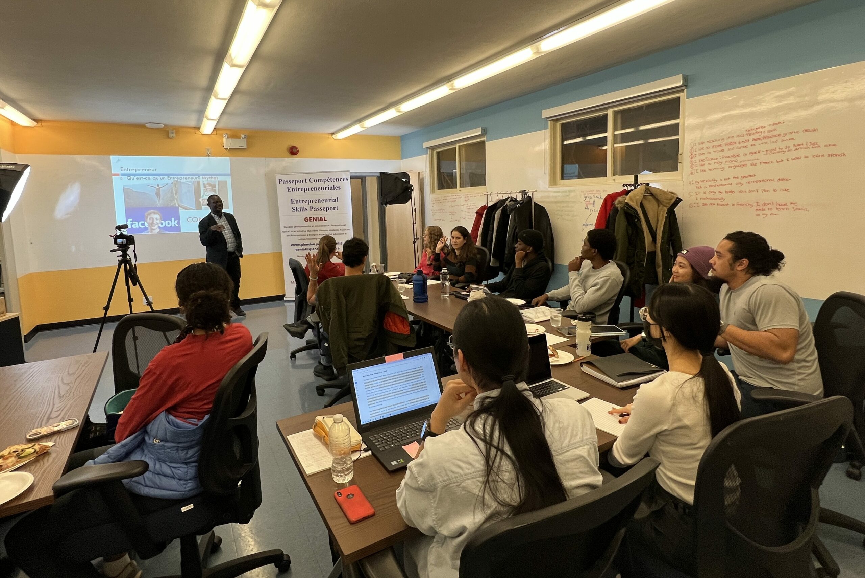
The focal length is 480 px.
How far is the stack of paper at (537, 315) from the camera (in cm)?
316.8
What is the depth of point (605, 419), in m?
1.727
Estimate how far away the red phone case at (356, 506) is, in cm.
125.6
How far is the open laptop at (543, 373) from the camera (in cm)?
195.5
